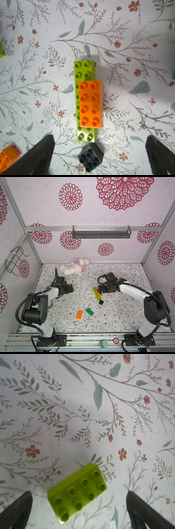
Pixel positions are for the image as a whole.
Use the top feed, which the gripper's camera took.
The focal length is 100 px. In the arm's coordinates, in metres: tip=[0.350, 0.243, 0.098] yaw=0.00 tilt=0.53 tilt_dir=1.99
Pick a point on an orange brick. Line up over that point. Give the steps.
Orange brick: at (90, 104)
Going straight down, the gripper lands at: (111, 117)
Offset right in the picture ≈ -0.025 m
Offset up in the picture ≈ 0.025 m
Picture right, in the arm's axes = (cos(yaw), sin(yaw)) = (cos(0.00), sin(0.00)) = (1.000, 0.000)
Picture up, in the arm's axes = (-sin(yaw), cos(yaw)) = (0.000, 1.000)
Move = offset right · picture right + offset up · picture up = -0.025 · (1.000, 0.000) + 0.025 · (0.000, 1.000) = (-0.025, 0.025) m
Goal = tip + move = (0.350, 0.243) + (-0.025, 0.025) = (0.325, 0.268) m
Distance to move = √((-0.025)² + 0.025²) = 0.035 m
Lined up to begin with (within 0.02 m)? 0.035 ≥ 0.02, so no
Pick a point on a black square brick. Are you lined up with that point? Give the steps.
Black square brick: at (90, 157)
Going straight down, the gripper lands at: (111, 117)
Offset right in the picture ≈ -0.033 m
Offset up in the picture ≈ -0.062 m
Picture right, in the arm's axes = (cos(yaw), sin(yaw)) = (cos(0.00), sin(0.00)) = (1.000, 0.000)
Picture up, in the arm's axes = (-sin(yaw), cos(yaw)) = (0.000, 1.000)
Move = offset right · picture right + offset up · picture up = -0.033 · (1.000, 0.000) + (-0.062) · (0.000, 1.000) = (-0.033, -0.062) m
Goal = tip + move = (0.350, 0.243) + (-0.033, -0.062) = (0.317, 0.181) m
Distance to move = √((-0.033)² + (-0.062)²) = 0.070 m
Lined up (within 0.02 m)? 0.070 ≥ 0.02, so no
